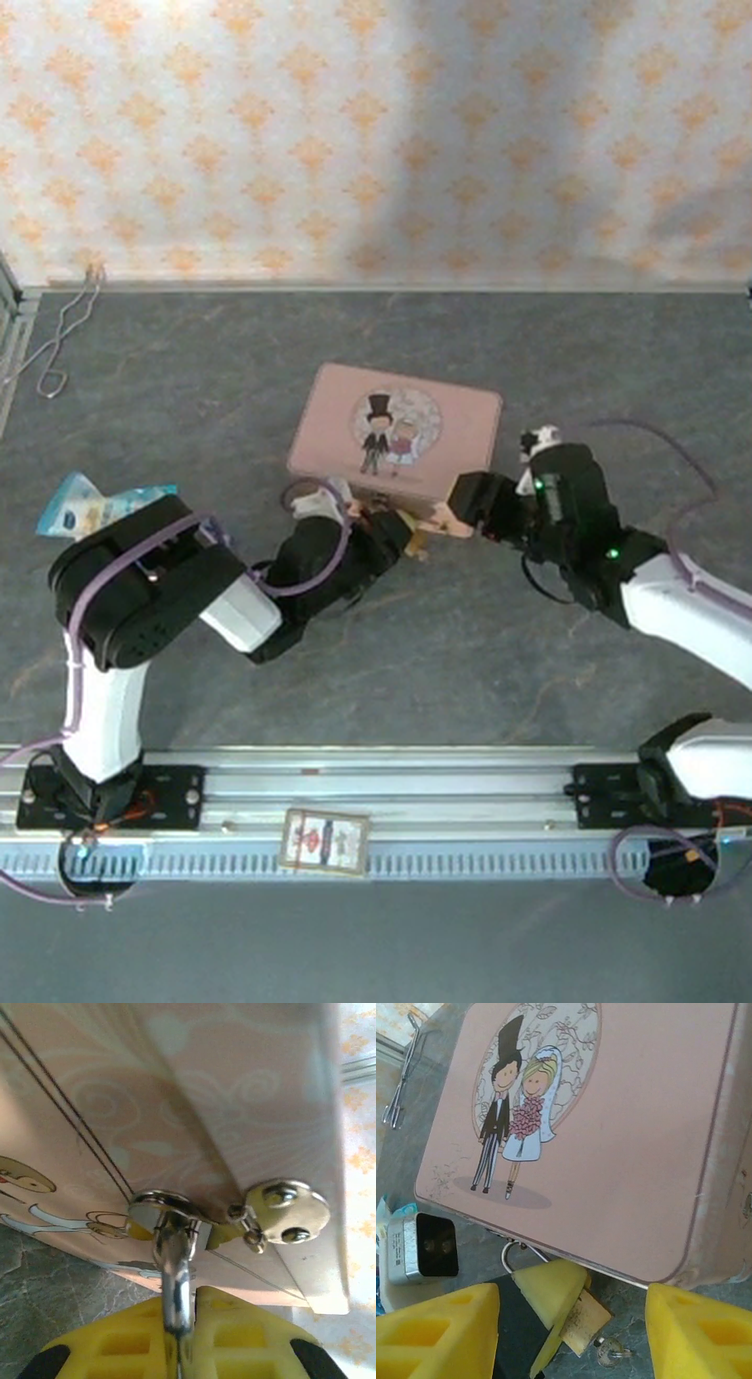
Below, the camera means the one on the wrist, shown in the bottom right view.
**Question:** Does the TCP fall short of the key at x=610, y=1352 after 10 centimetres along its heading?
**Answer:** no

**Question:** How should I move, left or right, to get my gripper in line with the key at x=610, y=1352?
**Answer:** right

